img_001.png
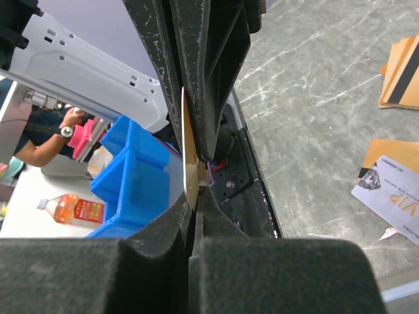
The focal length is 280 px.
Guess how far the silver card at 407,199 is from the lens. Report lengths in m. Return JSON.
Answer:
{"estimate_m": 0.272}
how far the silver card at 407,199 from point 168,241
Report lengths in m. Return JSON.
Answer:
{"estimate_m": 0.282}
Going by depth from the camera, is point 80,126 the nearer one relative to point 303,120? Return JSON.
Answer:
{"estimate": false}
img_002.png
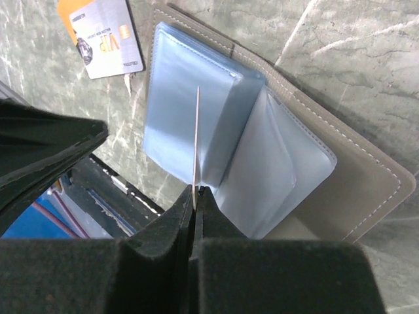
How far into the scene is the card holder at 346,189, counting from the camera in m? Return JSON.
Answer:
{"estimate_m": 0.132}
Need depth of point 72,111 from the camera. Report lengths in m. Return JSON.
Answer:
{"estimate_m": 0.321}
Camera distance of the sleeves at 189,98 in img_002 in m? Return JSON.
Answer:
{"estimate_m": 0.157}
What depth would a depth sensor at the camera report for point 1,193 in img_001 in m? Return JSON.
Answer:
{"estimate_m": 2.590}
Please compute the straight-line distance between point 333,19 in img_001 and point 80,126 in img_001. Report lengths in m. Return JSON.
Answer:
{"estimate_m": 1.318}
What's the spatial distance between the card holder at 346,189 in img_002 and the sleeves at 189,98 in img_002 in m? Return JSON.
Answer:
{"estimate_m": 0.093}
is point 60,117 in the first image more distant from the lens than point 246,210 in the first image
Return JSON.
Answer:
{"estimate": true}
